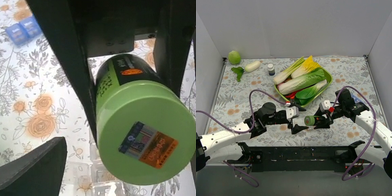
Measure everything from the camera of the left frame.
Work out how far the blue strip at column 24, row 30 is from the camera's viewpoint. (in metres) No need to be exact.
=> Close to 0.52 m.
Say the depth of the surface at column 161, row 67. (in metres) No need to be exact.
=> 0.19 m, roughly.
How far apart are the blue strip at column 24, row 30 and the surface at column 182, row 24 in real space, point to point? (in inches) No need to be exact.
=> About 16 in.
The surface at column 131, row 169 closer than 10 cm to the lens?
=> No
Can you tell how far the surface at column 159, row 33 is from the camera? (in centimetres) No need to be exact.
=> Roughly 18 cm from the viewpoint.
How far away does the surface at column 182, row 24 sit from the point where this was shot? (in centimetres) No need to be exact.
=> Maybe 15 cm.
